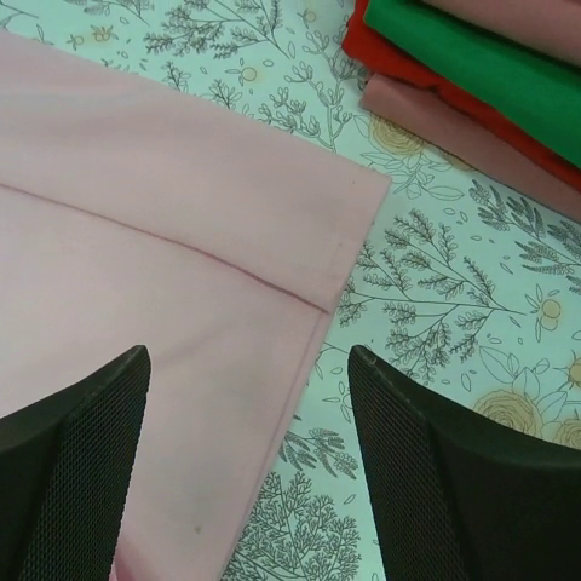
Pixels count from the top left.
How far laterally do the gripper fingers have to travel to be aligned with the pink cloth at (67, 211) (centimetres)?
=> Looks like 10.6 cm to the left.
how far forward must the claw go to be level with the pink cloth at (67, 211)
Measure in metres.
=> 0.132 m.
